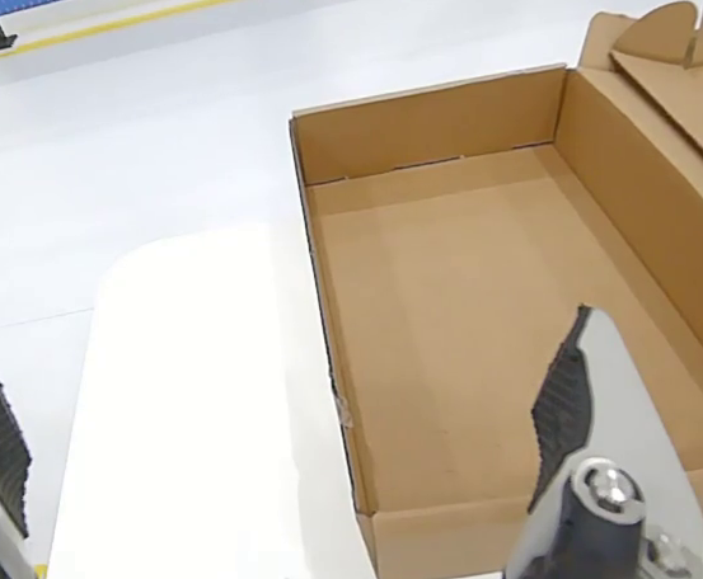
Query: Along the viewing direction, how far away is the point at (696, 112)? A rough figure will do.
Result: 420mm
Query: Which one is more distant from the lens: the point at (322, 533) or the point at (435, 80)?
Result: the point at (435, 80)
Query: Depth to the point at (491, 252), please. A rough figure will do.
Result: 428mm
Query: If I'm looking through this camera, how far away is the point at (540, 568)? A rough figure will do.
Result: 81mm
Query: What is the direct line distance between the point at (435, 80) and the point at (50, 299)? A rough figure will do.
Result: 1258mm
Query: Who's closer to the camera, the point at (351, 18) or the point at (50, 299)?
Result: the point at (50, 299)
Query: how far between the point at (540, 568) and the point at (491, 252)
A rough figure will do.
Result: 359mm
